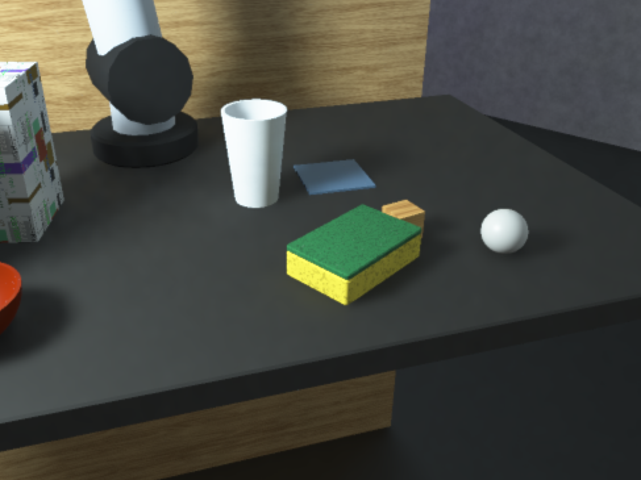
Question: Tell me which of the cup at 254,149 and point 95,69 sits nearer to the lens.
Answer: the cup at 254,149

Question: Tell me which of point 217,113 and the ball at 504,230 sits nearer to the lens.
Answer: the ball at 504,230

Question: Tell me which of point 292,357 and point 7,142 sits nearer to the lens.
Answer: point 292,357

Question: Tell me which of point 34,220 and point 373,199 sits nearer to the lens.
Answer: point 34,220

